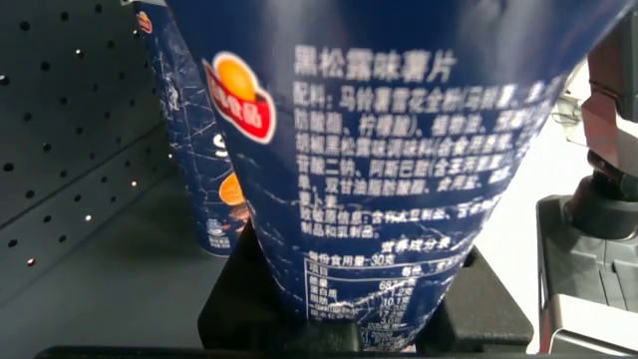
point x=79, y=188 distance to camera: 24.5 cm
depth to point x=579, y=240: 46.2 cm
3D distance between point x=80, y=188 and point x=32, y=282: 7.4 cm
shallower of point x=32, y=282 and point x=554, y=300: point x=32, y=282
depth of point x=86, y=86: 22.6 cm
